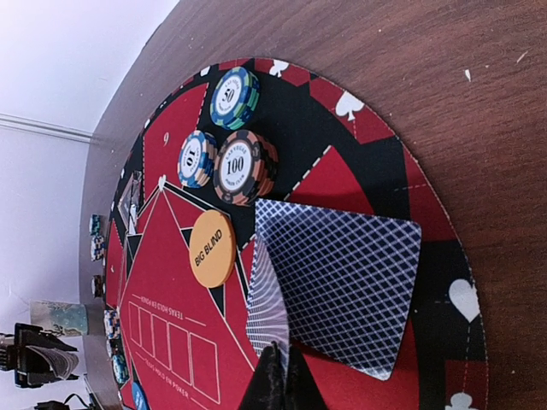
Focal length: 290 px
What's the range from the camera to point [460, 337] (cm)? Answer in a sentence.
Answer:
In camera coordinates, point [460, 337] has a depth of 7.6 centimeters.
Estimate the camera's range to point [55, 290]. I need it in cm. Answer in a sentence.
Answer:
In this image, the depth of point [55, 290] is roughly 61.5 centimeters.
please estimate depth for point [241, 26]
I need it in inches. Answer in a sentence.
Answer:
The distance between the lens and point [241, 26] is 7.9 inches.
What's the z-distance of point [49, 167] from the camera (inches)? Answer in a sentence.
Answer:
Point [49, 167] has a depth from the camera of 26.4 inches.
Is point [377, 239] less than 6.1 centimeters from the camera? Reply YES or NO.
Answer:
NO
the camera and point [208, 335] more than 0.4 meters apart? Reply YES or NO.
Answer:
NO
